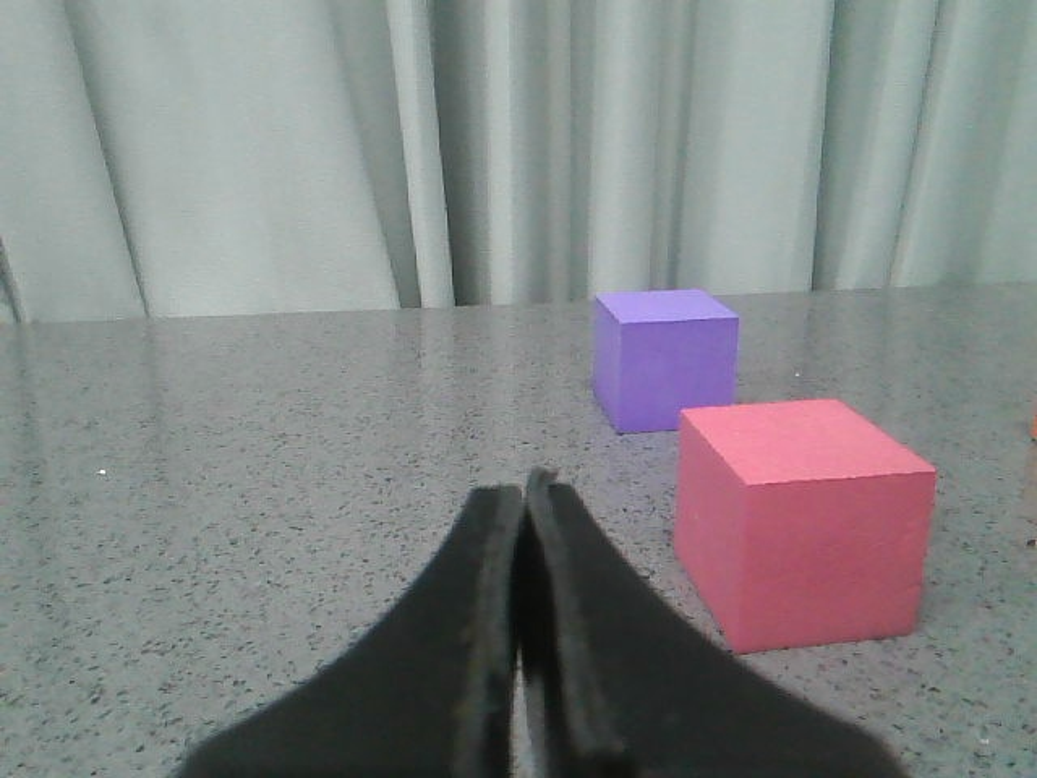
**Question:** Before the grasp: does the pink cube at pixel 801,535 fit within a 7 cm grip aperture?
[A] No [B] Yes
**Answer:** A

